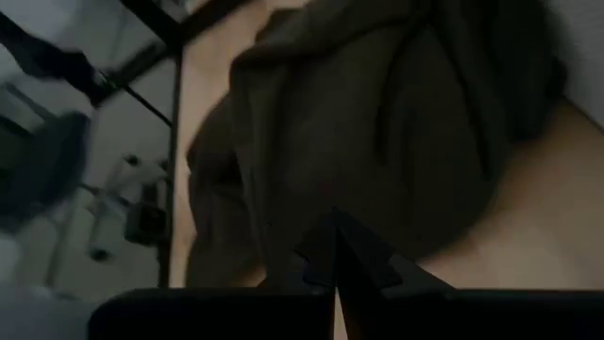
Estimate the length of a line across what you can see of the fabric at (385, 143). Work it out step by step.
Real size ~ 27.3 cm
Edges: (192, 143), (512, 143)
Size in pixels = 512 - 192 = 320 px
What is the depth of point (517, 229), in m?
0.232
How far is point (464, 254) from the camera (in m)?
0.242
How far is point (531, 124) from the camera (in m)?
0.217
